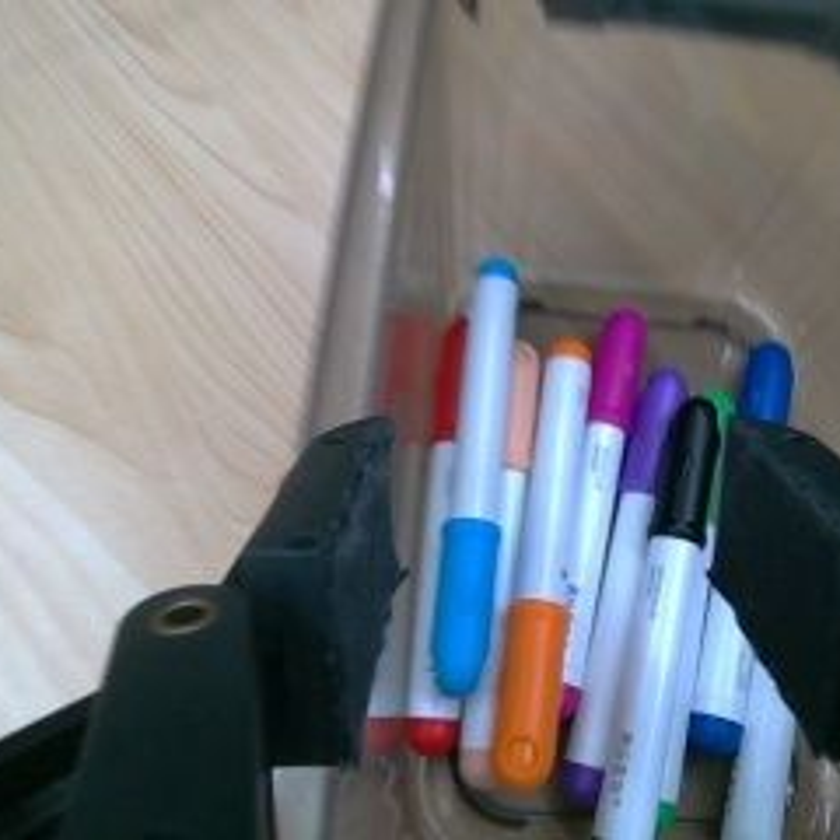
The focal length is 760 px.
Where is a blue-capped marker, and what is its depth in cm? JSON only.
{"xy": [470, 533], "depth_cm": 21.3}
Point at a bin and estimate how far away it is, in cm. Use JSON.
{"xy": [687, 169], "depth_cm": 24.1}
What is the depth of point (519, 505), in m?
0.23
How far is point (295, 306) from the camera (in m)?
0.27
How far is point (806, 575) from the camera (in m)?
0.08
